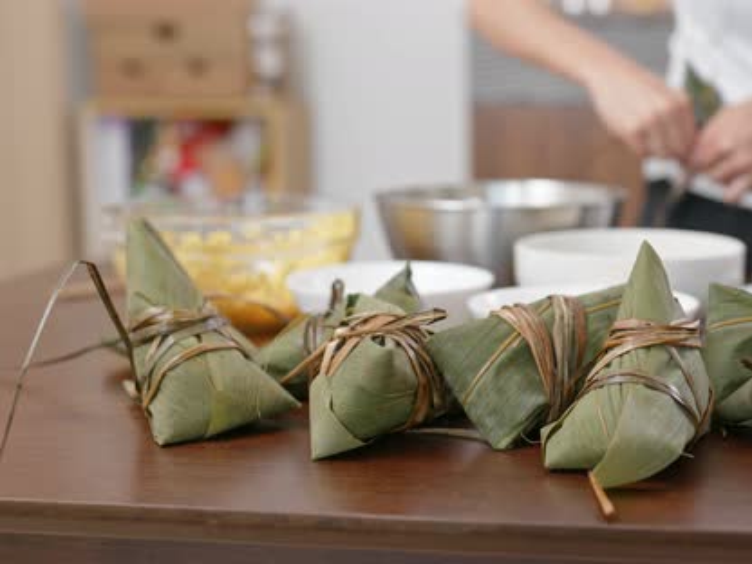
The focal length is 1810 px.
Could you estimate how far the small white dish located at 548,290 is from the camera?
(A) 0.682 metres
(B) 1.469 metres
B
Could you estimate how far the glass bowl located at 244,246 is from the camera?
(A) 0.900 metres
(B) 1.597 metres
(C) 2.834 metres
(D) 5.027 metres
B
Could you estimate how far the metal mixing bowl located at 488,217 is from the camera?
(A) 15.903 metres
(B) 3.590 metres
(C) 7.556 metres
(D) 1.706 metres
D
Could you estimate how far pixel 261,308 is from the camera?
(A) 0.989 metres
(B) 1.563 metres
B
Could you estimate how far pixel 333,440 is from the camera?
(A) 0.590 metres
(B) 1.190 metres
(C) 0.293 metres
B
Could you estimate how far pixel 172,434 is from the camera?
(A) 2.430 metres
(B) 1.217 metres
B
